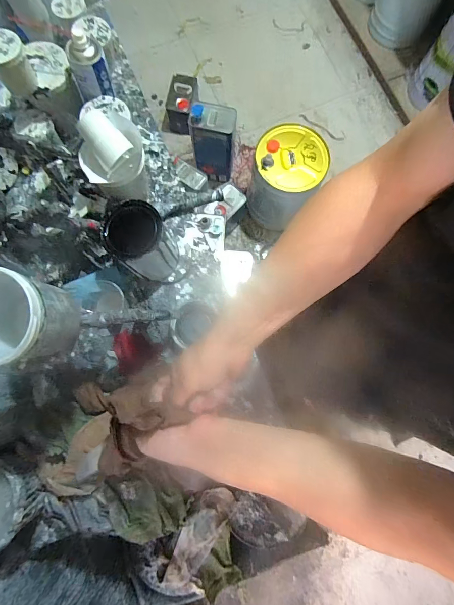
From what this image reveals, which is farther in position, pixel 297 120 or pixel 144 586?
pixel 297 120

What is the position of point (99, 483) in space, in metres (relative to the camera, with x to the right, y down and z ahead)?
(-0.204, 0.288, 0.517)

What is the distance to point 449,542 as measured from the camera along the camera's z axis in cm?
25.3

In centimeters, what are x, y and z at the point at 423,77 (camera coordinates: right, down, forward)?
(85.4, -98.2, 146.2)

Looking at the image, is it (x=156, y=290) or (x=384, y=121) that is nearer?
(x=156, y=290)

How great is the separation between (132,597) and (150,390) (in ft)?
2.750

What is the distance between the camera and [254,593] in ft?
4.014

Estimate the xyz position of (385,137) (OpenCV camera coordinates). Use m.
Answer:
(0.746, -0.782, 1.574)

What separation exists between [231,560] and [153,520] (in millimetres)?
487

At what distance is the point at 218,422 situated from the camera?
39.0cm

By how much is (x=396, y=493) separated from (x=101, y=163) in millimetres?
633

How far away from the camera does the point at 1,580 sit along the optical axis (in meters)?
0.535

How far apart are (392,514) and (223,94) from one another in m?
1.944

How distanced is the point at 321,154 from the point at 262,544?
4.164 ft

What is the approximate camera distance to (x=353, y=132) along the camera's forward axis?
1556 millimetres

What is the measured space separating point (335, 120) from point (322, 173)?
52.4cm

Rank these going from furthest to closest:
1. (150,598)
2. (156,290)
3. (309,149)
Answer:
(309,149) → (150,598) → (156,290)

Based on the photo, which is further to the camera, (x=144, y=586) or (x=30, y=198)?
(x=144, y=586)

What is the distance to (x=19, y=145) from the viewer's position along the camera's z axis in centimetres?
54.8

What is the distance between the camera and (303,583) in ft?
4.026

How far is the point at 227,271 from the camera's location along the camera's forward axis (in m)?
1.303

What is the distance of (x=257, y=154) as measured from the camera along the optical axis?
1171mm

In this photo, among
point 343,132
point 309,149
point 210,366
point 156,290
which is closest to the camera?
point 210,366
